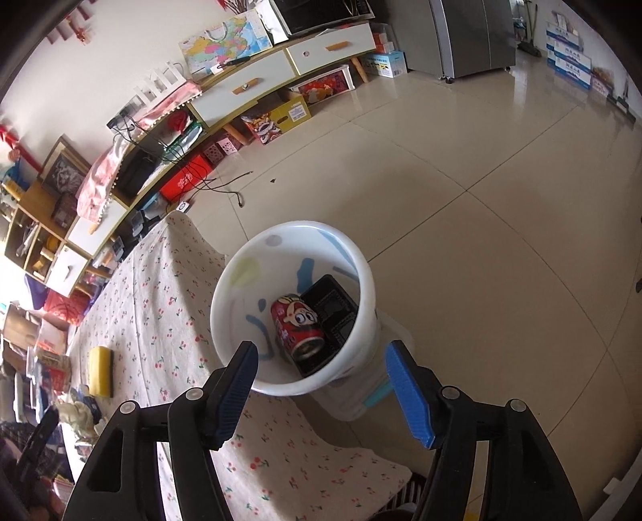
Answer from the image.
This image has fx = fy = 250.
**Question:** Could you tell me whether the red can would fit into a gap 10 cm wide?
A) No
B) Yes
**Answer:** B)

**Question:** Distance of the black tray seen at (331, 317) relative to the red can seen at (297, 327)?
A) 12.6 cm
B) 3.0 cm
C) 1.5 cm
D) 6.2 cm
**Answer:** D)

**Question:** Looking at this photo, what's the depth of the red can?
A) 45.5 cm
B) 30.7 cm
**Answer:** B)

